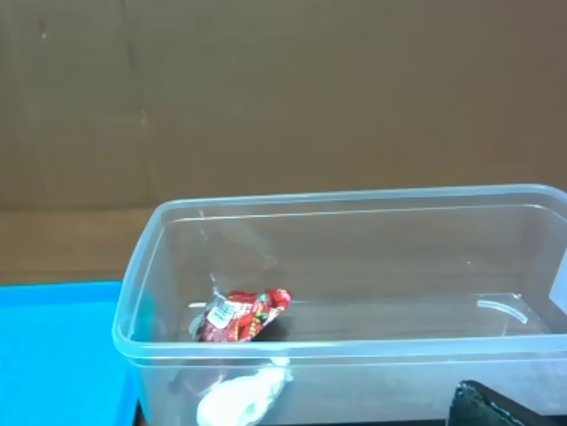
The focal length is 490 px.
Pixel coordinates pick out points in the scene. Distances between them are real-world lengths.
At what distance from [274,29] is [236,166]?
16.5cm

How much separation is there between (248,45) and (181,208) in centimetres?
24.6

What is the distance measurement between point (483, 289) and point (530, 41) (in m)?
0.290

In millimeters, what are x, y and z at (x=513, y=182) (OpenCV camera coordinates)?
(274, -36, 635)

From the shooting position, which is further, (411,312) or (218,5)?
(218,5)

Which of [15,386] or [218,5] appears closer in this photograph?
[15,386]

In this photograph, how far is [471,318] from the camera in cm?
41.9

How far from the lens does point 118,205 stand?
627 millimetres

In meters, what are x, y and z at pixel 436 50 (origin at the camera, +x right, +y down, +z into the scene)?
(0.163, -0.176, 0.562)

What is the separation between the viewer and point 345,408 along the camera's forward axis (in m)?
0.259

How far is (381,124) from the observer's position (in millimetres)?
596

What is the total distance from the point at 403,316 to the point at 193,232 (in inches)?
7.39

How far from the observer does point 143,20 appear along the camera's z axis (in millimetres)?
529

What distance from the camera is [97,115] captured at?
57.4cm

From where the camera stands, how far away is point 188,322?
405mm

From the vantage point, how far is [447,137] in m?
0.606

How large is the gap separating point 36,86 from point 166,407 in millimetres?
457

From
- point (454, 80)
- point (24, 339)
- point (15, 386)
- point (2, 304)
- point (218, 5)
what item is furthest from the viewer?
point (454, 80)

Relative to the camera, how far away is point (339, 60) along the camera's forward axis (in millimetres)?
561

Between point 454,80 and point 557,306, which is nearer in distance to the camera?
point 557,306

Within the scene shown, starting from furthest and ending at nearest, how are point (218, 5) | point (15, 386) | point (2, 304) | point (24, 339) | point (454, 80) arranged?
point (454, 80)
point (218, 5)
point (2, 304)
point (24, 339)
point (15, 386)

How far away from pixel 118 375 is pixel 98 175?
335 mm

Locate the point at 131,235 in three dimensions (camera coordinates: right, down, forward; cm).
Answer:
(-17.8, 2.6, 55.4)
